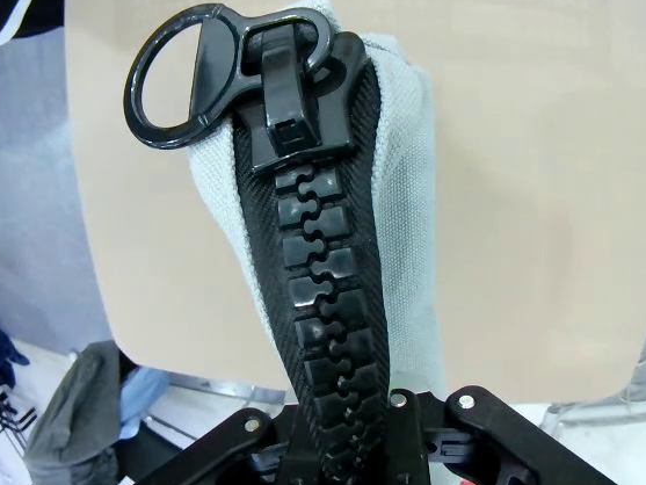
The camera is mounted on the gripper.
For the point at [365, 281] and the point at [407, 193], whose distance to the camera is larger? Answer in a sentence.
The point at [407, 193] sits farther back.

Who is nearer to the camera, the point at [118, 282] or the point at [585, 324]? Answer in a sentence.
That's the point at [585, 324].

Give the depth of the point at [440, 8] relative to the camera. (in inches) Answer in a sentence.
I'd estimate 11 in.

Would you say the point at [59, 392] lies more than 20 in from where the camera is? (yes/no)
yes

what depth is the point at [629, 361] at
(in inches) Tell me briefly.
14 in or so.

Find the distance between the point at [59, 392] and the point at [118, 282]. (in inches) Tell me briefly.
Somewhere around 48 in.

